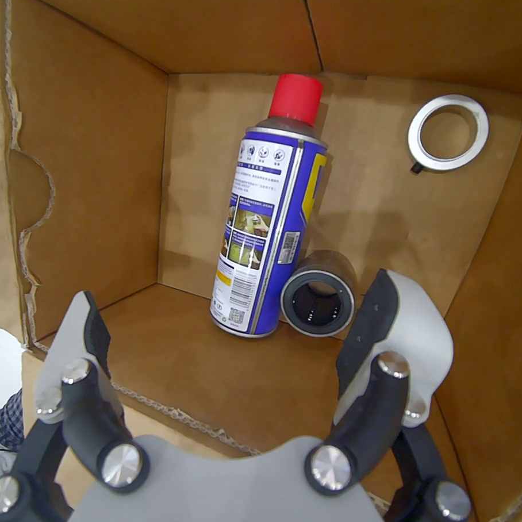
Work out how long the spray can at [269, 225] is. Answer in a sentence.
Lengthwise, the spray can at [269, 225] comes in at around 19.4 cm.
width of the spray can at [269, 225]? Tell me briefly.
The spray can at [269, 225] is approximately 6.2 cm in width.
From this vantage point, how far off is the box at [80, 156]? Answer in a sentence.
The image puts the box at [80, 156] at a depth of 19.3 cm.
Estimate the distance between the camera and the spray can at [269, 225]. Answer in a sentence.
Looking through the camera, the spray can at [269, 225] is about 19.4 cm away.
